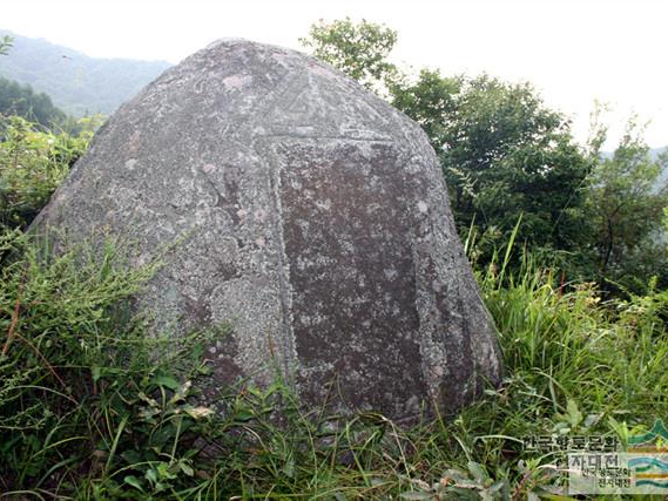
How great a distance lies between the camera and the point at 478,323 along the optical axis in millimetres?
2505

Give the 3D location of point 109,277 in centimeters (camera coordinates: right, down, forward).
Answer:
(-75, 9, 187)

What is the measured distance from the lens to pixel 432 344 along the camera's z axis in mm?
2320

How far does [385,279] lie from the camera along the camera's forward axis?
230 centimetres

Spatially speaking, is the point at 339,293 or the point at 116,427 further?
the point at 339,293

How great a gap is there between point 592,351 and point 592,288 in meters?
1.10

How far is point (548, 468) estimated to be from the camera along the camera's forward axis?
1.89 metres

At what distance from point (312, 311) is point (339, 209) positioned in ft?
1.46

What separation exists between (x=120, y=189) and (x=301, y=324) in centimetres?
94

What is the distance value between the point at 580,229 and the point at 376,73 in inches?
358

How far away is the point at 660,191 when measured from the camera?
688 inches

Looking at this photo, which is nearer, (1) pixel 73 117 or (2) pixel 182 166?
(2) pixel 182 166

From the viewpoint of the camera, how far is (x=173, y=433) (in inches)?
69.0

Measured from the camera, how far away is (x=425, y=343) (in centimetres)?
231

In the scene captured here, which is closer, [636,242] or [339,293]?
[339,293]

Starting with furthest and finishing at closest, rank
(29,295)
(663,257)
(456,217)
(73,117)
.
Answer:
(663,257), (456,217), (73,117), (29,295)

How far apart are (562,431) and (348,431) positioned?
0.76 metres

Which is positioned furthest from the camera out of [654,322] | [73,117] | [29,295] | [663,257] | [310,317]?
[663,257]

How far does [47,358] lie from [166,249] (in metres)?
0.53

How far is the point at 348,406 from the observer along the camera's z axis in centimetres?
216

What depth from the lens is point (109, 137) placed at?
2501 millimetres

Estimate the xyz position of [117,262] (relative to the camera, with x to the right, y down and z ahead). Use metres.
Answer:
(-0.83, 0.04, 2.14)

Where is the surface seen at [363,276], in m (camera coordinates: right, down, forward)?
(0.12, 0.11, 2.27)
